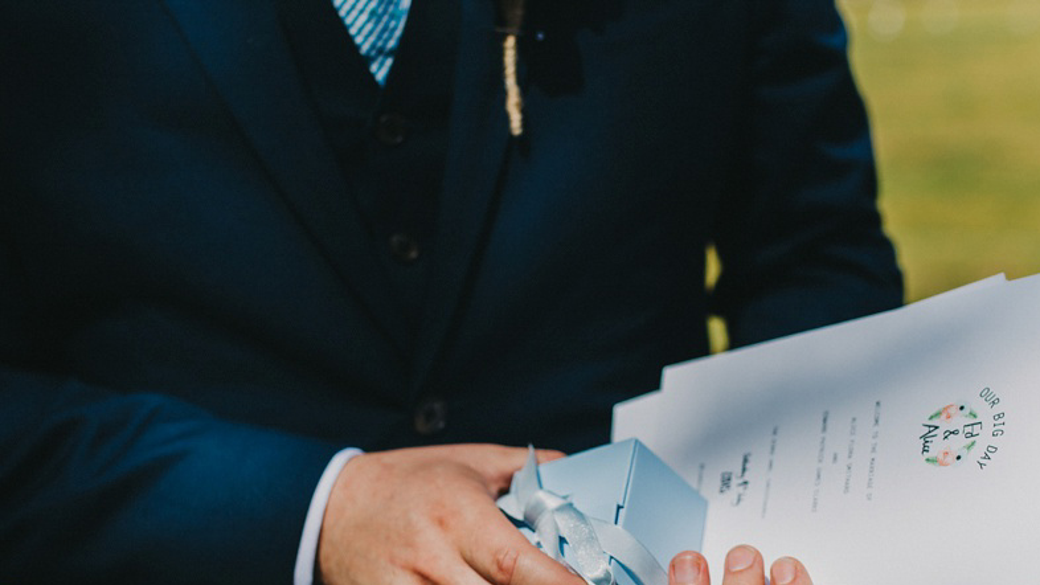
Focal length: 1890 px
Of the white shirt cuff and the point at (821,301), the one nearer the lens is the white shirt cuff.
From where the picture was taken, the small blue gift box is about 0.689 m away.
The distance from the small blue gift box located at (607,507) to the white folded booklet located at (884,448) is 0.105 m.
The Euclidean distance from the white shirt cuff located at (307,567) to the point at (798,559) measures 0.188 m.
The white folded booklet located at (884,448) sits 0.700 m from the camera.
